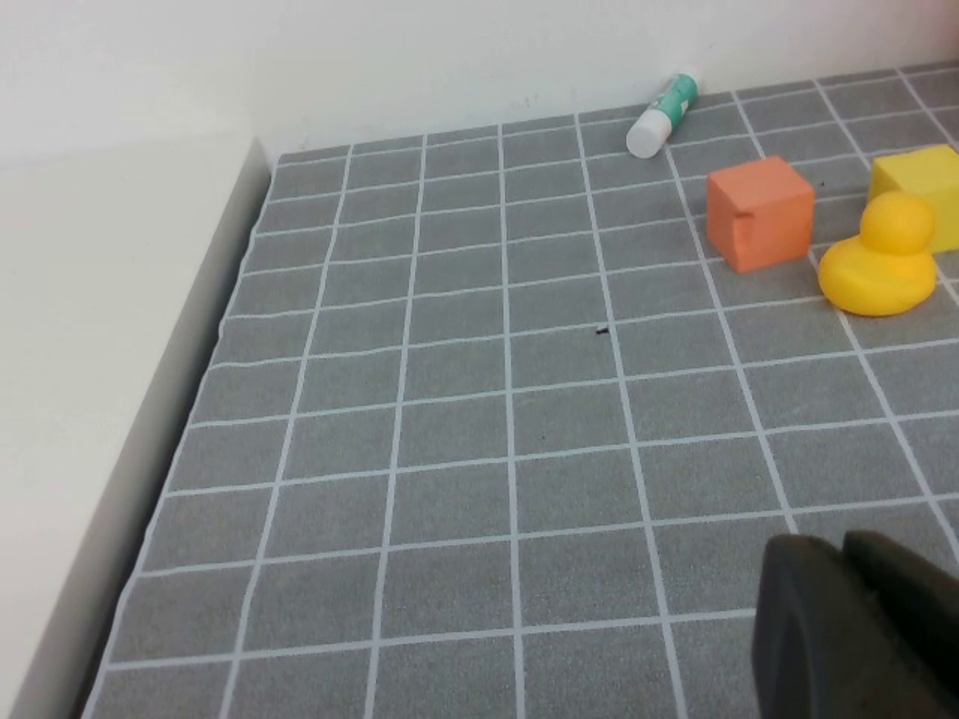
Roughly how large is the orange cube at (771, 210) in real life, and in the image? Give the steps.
True size ~ 5.5 cm
Edge pixels: (708, 227), (814, 200)
Size in the image = sqrt((814 - 708)**2 + (227 - 200)**2) = 109 px
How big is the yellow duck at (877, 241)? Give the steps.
True size ~ 5.4 cm
Edge pixels: (877, 196), (877, 315)
Size in the image = 315 - 196 = 119 px
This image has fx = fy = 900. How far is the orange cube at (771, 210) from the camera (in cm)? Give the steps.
Distance from the camera = focal length * true size / size in the image = 900 * 5.5 / 109 = 45.4 cm
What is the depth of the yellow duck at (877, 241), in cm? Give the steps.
Distance from the camera = focal length * true size / size in the image = 900 * 5.4 / 119 = 40.8 cm
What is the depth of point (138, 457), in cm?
42.8
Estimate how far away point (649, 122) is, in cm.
56.8
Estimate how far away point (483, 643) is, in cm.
31.9
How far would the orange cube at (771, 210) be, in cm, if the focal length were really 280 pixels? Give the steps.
Distance from the camera = focal length * true size / size in the image = 280 * 5.5 / 109 = 14.1 cm
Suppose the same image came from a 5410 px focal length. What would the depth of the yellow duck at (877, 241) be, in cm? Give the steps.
Distance from the camera = focal length * true size / size in the image = 5410 * 5.4 / 119 = 245.5 cm
